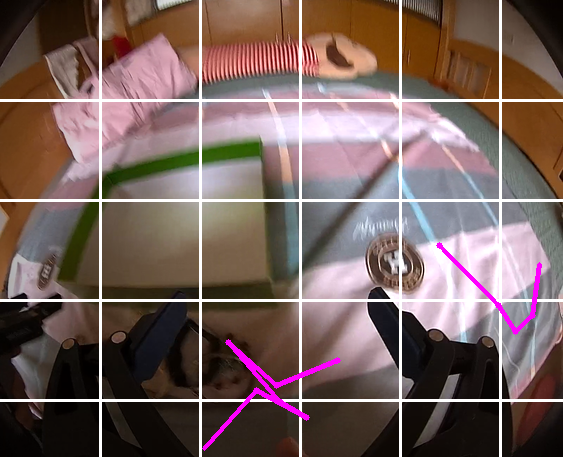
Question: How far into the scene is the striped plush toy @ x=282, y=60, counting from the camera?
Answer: 74.1 cm

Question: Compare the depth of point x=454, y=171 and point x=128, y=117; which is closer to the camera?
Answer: point x=454, y=171

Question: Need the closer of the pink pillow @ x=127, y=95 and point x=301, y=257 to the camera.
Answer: point x=301, y=257

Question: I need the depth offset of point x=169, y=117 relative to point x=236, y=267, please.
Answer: 30.9 cm

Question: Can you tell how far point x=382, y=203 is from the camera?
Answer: 28.6 cm

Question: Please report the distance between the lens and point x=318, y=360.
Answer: 17.7 cm

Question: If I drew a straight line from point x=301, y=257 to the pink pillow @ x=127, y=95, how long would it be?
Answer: 71.5 cm

